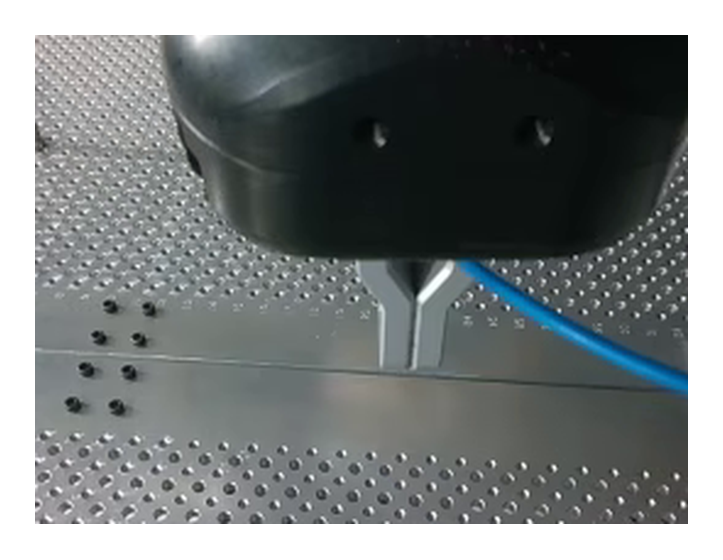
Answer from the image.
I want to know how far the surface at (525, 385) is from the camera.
Around 0.535 m.

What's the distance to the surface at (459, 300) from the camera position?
Around 0.591 m.

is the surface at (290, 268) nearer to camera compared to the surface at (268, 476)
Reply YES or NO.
NO.

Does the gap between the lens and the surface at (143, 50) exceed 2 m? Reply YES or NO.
NO.

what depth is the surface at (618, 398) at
Around 0.529 m.

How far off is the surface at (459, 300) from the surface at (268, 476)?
Around 0.210 m.

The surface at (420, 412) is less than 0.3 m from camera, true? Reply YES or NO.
NO.

